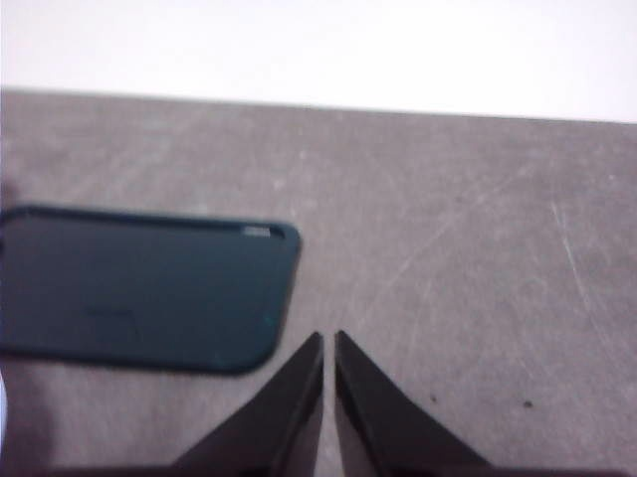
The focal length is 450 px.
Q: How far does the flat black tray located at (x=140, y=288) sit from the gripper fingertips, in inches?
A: around 9.4 inches
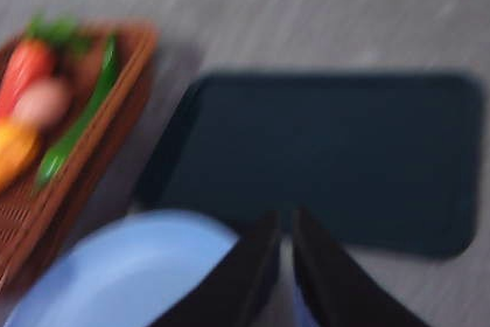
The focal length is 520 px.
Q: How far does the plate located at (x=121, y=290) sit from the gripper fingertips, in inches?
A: around 12.3 inches
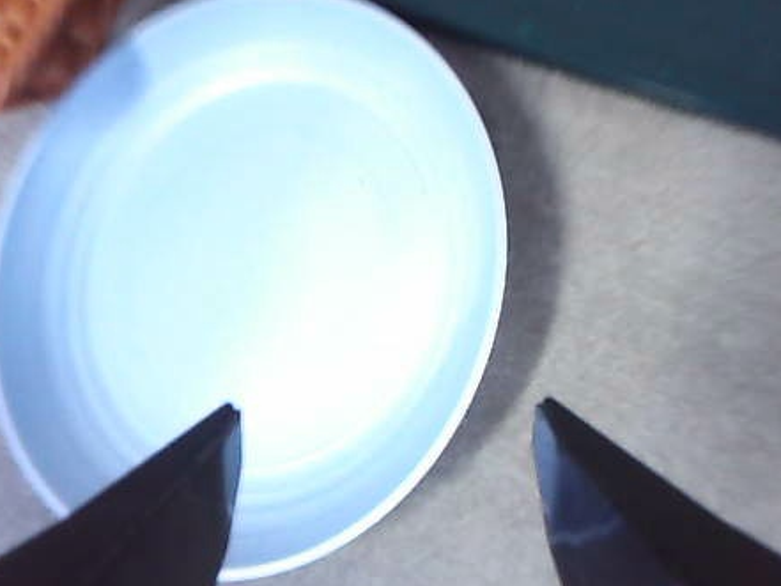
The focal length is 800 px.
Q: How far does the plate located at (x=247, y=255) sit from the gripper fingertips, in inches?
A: around 7.0 inches
